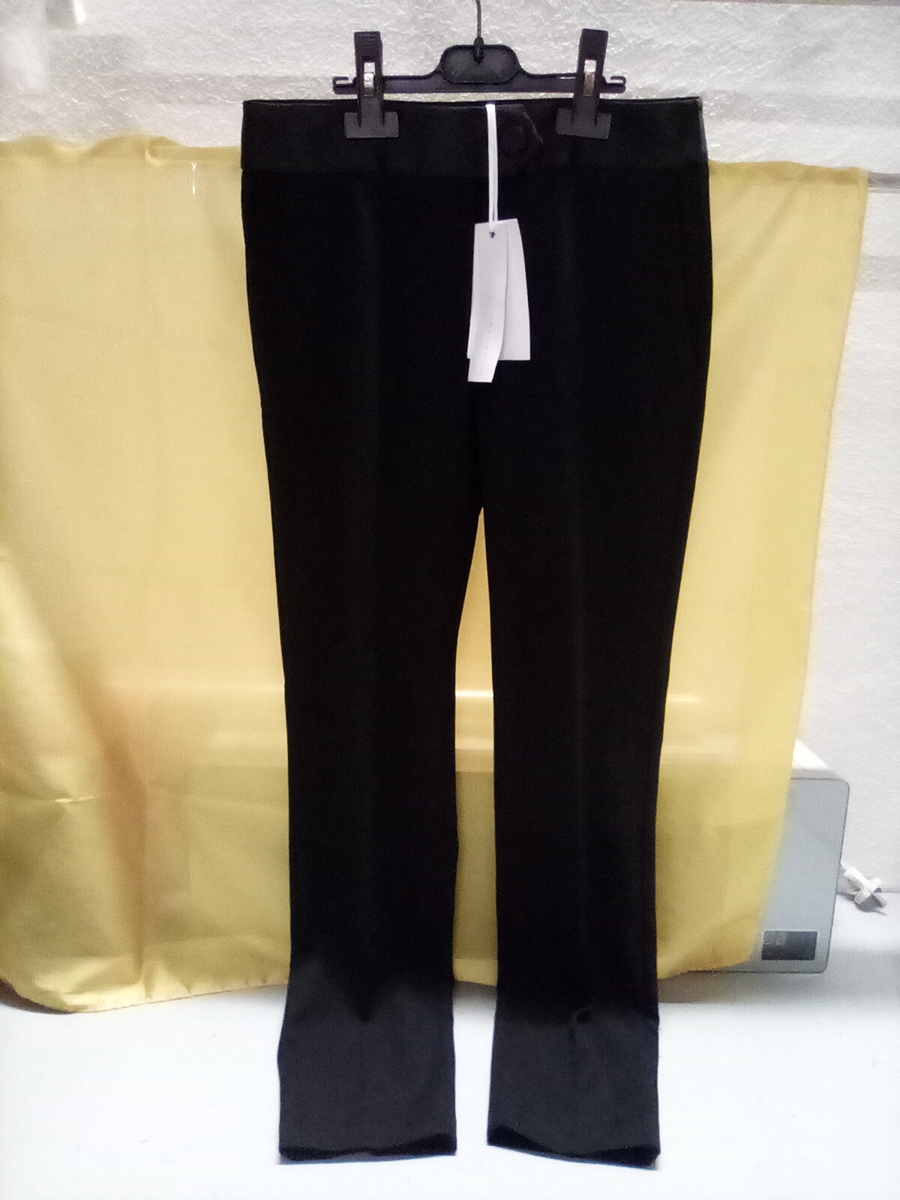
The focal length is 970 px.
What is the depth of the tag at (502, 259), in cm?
75.4
